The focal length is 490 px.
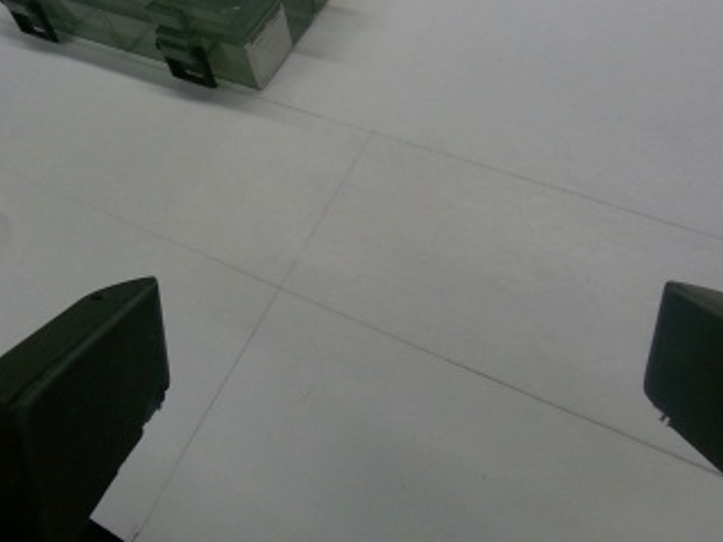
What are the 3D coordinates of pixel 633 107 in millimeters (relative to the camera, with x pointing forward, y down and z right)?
(237, -79, 132)

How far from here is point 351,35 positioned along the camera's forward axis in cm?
27.7

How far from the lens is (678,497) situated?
0.534 ft

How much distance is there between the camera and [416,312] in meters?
0.200

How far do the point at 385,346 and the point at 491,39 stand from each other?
181 millimetres

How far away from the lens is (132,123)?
263 mm

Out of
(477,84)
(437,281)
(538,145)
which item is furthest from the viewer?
(477,84)

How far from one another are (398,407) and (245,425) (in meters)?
0.059

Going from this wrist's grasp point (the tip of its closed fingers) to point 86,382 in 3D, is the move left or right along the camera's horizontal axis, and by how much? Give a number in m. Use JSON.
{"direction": "left", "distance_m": 0.046}

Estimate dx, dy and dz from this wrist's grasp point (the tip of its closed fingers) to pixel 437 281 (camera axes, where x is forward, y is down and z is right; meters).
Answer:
(0.093, -0.004, 0.024)

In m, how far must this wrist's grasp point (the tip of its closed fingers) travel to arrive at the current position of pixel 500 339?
0.094

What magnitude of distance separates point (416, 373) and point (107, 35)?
0.849 feet

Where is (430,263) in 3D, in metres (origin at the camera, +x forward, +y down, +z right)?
(0.209, -0.003, 0.029)

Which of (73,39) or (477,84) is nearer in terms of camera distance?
(477,84)

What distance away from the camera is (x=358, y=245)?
0.710 ft

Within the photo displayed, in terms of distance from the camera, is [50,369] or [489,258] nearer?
[50,369]

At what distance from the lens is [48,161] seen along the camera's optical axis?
10.11 inches

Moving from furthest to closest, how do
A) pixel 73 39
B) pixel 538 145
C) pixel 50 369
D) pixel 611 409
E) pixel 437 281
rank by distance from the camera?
pixel 73 39, pixel 538 145, pixel 437 281, pixel 611 409, pixel 50 369

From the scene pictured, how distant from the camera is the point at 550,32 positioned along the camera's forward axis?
0.264 meters

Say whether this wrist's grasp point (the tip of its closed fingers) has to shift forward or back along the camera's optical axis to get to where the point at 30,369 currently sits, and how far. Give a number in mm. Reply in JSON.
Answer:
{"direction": "back", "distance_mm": 51}

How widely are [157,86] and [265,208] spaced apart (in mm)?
111

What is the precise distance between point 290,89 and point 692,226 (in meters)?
0.202

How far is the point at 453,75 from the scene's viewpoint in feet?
0.841

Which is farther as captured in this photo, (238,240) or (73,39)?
(73,39)

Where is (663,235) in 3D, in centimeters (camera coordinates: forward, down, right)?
(20.6, -1.5, 12.7)

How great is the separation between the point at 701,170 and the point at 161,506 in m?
0.262

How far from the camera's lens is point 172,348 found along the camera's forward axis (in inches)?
7.97
